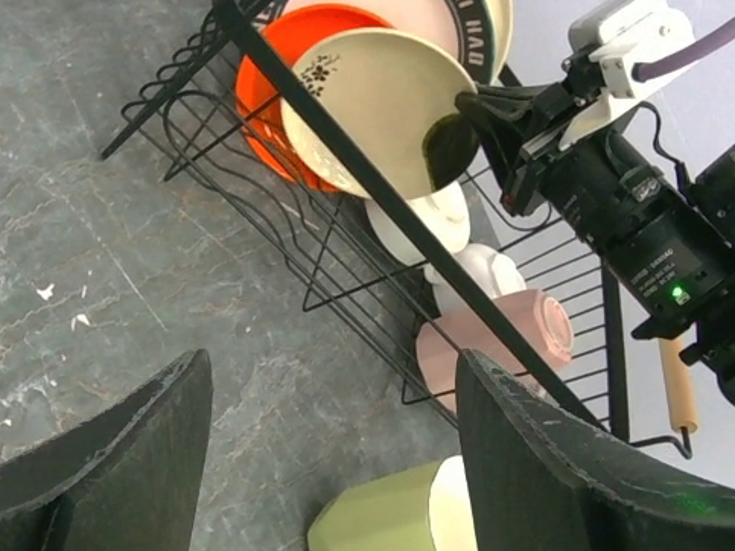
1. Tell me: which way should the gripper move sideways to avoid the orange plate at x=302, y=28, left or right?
Right
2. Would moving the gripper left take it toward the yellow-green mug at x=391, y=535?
No
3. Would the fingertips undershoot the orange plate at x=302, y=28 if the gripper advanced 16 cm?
Yes
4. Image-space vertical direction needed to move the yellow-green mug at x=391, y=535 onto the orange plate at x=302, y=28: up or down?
Up
